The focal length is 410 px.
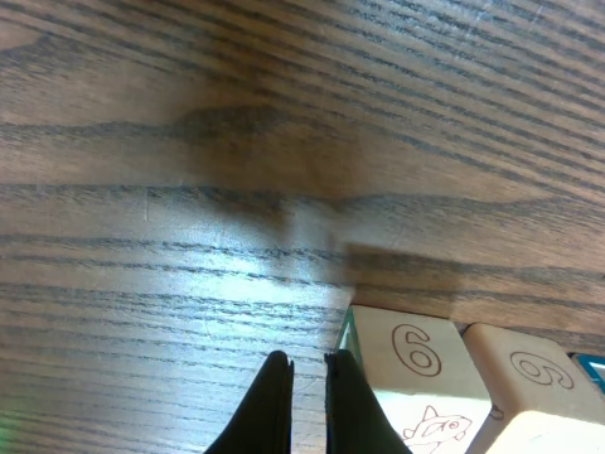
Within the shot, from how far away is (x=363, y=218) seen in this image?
4.01 inches

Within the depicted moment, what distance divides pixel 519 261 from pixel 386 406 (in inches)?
2.10

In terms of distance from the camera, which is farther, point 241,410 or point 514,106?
point 514,106

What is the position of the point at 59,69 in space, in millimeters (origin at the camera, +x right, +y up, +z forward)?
(-51, 33, 86)

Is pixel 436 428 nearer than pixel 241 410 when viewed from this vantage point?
No

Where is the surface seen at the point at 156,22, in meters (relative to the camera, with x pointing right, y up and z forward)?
(-0.029, 0.041, 0.082)

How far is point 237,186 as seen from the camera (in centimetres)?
9.8

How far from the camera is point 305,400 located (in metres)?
0.132

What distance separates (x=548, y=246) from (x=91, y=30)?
119 mm

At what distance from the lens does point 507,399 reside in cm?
9.5

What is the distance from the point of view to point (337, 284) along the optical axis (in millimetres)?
111

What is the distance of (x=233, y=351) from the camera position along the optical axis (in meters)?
0.122

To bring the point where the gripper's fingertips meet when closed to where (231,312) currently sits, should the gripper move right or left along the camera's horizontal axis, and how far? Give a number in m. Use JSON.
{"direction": "left", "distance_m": 0.019}

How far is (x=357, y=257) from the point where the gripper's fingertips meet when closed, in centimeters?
3.2

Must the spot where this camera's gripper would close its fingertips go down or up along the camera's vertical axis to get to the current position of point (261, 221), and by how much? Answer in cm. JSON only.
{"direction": "up", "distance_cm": 3.5}

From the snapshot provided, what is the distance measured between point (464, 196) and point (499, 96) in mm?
24

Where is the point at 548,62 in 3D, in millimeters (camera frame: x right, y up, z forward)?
(52, 35, 86)

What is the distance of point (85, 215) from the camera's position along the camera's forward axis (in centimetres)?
10.1

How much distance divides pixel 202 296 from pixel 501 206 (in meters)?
0.081

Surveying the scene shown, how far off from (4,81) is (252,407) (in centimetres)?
8.4

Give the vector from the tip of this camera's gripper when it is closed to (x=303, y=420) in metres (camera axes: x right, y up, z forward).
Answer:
(0.001, -0.031, 0.041)

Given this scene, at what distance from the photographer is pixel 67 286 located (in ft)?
0.362

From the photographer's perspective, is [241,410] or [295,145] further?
[295,145]

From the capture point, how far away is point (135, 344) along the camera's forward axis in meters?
0.120

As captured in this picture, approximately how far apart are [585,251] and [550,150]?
32 mm
